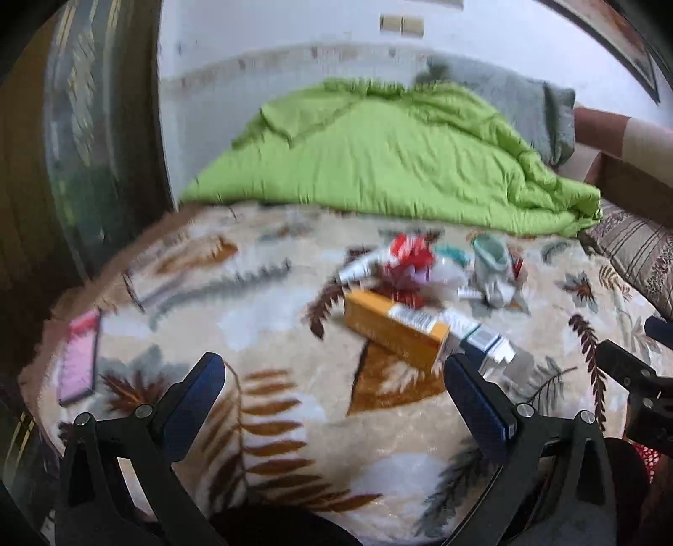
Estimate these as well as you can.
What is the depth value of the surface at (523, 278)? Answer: 11.4 inches
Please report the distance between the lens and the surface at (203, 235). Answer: 18.9 inches
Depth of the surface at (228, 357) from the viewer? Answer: 9.3 inches
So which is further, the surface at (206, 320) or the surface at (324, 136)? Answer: the surface at (324, 136)
